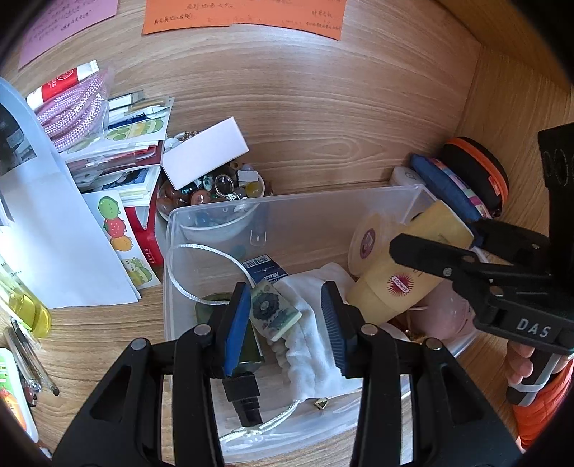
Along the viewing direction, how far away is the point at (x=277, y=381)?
Looks like 13.9 cm.

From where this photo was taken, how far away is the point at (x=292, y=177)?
The depth is 29.3 cm.

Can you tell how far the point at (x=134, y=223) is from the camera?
About 13.4 cm from the camera.

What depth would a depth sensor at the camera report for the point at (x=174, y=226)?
I'd estimate 13.9 cm.

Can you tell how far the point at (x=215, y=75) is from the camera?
Somewhere near 17.0 cm.

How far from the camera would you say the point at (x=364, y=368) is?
The depth is 6.4 cm.

